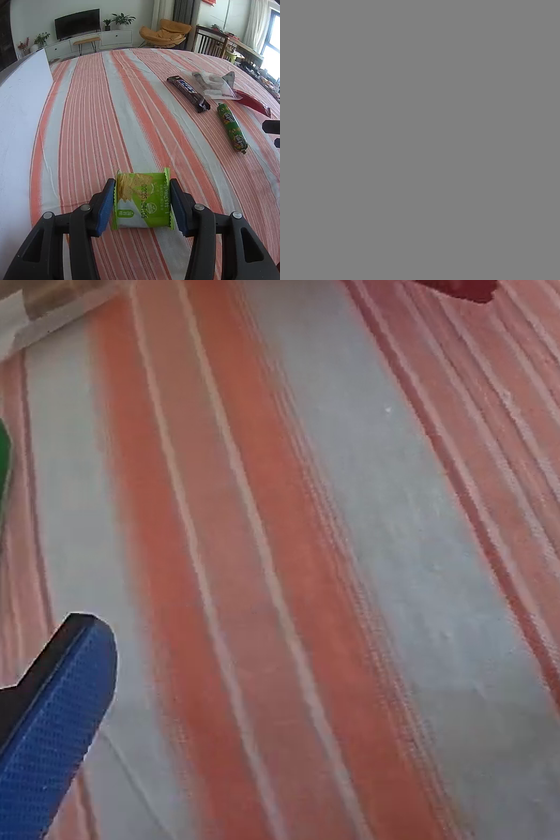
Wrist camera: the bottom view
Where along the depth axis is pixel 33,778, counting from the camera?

Around 8.7 cm.

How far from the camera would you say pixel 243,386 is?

Around 17.0 cm.

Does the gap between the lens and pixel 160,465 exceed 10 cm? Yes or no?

Yes.

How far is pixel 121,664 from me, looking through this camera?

Around 15.6 cm.

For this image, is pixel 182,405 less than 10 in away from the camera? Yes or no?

Yes.

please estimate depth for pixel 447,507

Around 14.0 cm.

